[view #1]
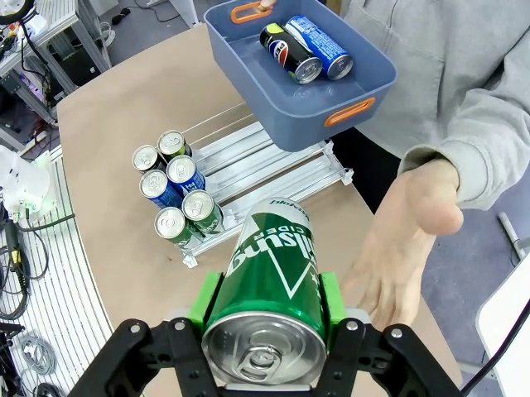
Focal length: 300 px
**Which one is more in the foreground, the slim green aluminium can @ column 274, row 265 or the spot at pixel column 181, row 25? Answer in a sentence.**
That would be the slim green aluminium can @ column 274, row 265.

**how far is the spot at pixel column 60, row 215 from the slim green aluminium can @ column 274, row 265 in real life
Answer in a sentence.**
My estimate is 36 inches.

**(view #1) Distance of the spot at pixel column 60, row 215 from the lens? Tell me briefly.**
About 30 inches from the camera.

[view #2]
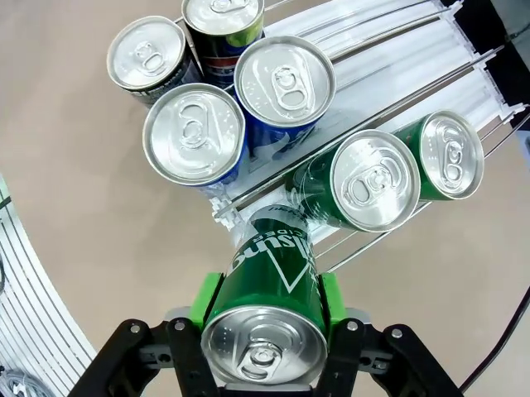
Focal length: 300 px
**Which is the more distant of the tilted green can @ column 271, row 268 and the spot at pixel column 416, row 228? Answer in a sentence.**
The spot at pixel column 416, row 228 is deeper.

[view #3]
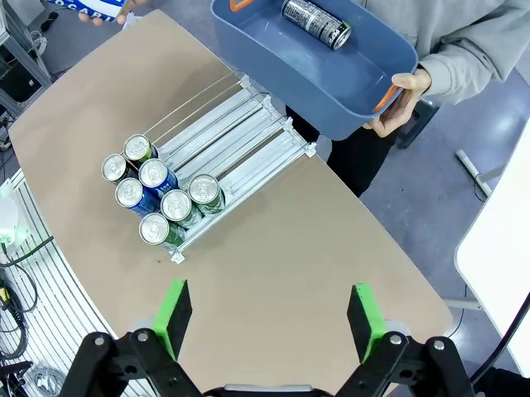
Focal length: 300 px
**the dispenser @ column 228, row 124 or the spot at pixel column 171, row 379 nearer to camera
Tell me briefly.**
Closer: the spot at pixel column 171, row 379

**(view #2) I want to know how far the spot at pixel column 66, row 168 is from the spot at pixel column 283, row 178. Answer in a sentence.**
It comes to 9 inches.

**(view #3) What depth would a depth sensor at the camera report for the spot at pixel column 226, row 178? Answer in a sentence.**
I'd say 25 inches.

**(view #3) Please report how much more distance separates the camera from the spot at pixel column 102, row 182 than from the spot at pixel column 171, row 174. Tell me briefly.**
About 4 inches.

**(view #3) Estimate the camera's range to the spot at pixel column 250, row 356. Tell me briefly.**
22 inches.

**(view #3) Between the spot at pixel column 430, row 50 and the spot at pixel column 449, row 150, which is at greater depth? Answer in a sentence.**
The spot at pixel column 449, row 150 is the farther one.

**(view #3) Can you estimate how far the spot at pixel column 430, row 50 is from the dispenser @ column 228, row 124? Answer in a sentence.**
They're about 18 inches apart.

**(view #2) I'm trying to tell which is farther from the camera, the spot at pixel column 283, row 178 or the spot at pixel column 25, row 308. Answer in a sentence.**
The spot at pixel column 25, row 308 sits farther back.

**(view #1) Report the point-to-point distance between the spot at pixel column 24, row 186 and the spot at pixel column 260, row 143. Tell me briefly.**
Somewhere around 28 inches.

